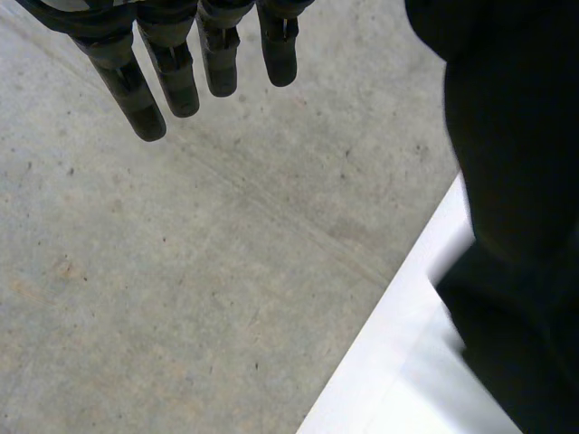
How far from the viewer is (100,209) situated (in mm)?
519

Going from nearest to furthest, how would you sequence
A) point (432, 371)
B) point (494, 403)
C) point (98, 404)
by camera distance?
1. point (494, 403)
2. point (432, 371)
3. point (98, 404)

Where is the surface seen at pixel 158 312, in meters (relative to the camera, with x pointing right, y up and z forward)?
(-0.190, -0.133, 0.510)

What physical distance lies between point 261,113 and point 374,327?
36.1cm

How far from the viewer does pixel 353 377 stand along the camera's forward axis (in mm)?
447

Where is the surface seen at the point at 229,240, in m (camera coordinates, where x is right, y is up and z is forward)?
(-0.091, -0.030, 0.531)

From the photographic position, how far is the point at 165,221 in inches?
20.69

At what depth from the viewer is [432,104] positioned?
586mm

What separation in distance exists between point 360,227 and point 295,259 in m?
0.113

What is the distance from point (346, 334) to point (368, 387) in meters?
0.139

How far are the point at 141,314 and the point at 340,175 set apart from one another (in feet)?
1.182

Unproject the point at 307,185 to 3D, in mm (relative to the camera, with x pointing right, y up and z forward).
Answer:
(26, 53, 551)

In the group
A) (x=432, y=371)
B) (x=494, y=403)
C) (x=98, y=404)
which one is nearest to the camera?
(x=494, y=403)

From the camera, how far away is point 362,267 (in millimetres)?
544

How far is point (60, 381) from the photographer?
488 millimetres

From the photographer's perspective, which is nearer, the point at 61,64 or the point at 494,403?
the point at 494,403

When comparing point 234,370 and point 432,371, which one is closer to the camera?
point 432,371

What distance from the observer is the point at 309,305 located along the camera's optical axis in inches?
20.88

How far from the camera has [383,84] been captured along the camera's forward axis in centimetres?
58.2

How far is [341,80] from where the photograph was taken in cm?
57.6

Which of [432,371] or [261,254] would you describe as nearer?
[432,371]

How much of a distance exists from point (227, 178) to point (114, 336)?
27.9 centimetres

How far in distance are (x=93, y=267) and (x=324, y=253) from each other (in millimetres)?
337
